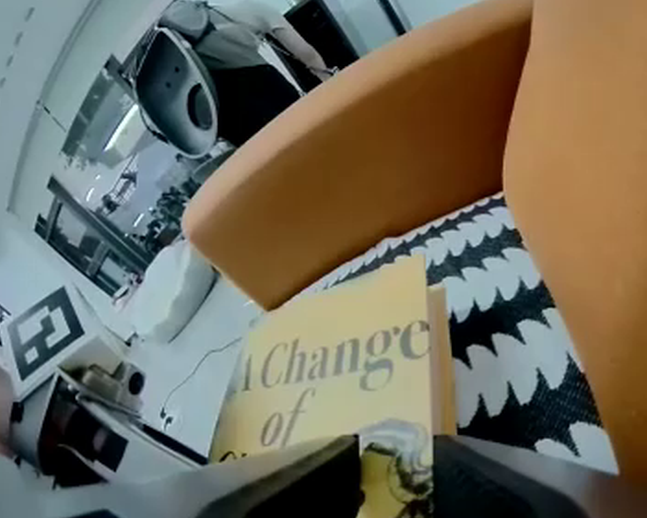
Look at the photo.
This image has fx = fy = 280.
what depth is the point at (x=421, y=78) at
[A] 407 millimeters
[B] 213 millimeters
B
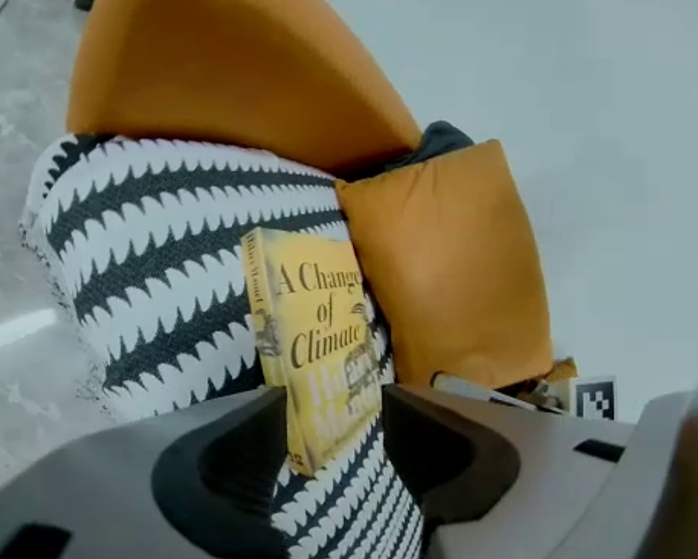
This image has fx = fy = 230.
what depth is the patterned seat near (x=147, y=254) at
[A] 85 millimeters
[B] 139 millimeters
B
